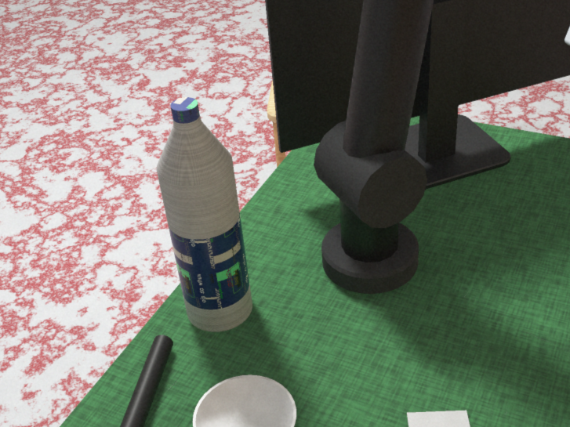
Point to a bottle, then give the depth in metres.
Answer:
[204,222], 0.882 metres

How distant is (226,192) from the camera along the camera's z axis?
87.9cm

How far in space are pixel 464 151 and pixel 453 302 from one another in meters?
0.346

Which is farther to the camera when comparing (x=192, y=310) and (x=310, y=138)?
(x=310, y=138)

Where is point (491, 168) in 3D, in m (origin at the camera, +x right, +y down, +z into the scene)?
(0.331, -0.072, 1.226)

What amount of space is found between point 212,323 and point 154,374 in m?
0.106

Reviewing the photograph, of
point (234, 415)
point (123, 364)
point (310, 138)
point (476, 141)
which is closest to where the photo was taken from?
point (234, 415)

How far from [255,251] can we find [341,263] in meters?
0.148

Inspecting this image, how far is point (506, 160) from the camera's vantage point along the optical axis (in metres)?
1.231

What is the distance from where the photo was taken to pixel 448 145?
1239 millimetres

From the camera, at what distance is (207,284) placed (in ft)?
3.086

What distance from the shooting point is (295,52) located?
3.522ft

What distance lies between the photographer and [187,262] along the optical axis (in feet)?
3.040

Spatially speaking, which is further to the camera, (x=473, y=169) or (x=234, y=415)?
(x=473, y=169)

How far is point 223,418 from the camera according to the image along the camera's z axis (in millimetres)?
875

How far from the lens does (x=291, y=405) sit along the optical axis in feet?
2.803

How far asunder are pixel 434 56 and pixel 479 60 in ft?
0.358

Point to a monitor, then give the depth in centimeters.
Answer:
(459, 62), 115.3 centimeters

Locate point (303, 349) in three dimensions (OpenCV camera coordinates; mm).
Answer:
(23, 169, 956)
